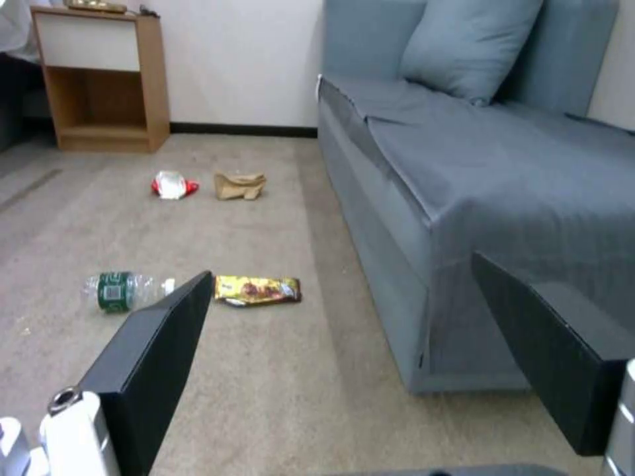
What's the z-distance of the point at column 63, row 111 from the camera? In metres, please. A rough figure will do. Digits only. 1.44
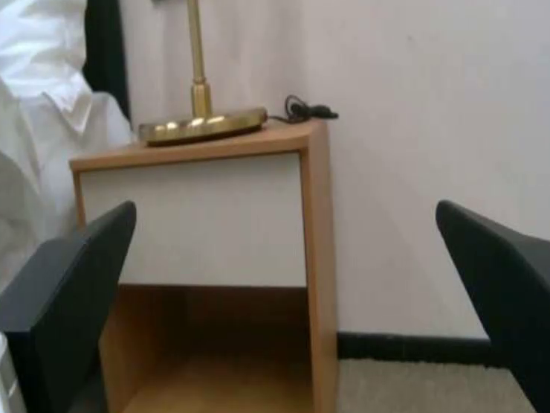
What's the z-distance of the point at column 362, row 65 from the camera? In metres, please. A rough figure will do. Digits only. 0.76
